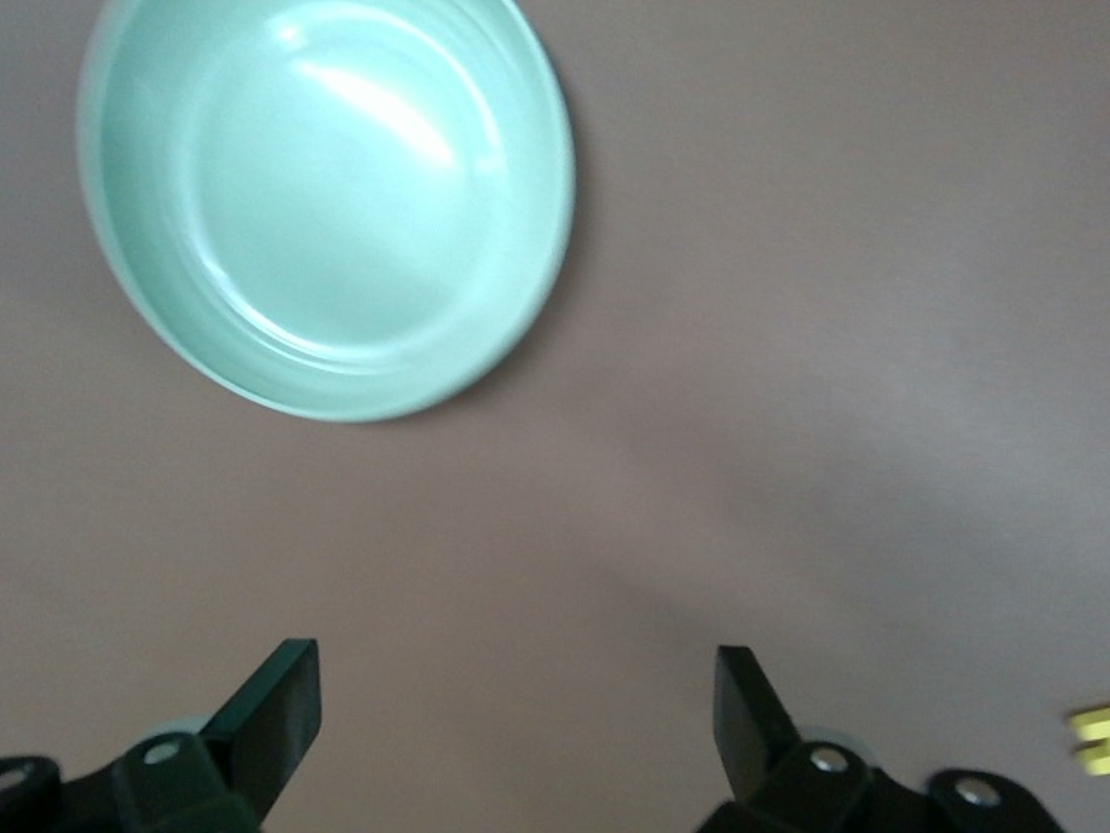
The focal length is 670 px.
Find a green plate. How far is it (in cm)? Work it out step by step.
Location: (330, 186)
Endpoints: (89, 209), (571, 209)
Apparent span = 571 - 89 = 482 px
Real span: about 19.8 cm
Depth = focal length * real span / apparent span = 670 * 19.8 / 482 = 27.5 cm
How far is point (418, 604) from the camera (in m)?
0.34
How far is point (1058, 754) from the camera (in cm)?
33.4
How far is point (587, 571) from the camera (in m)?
0.33
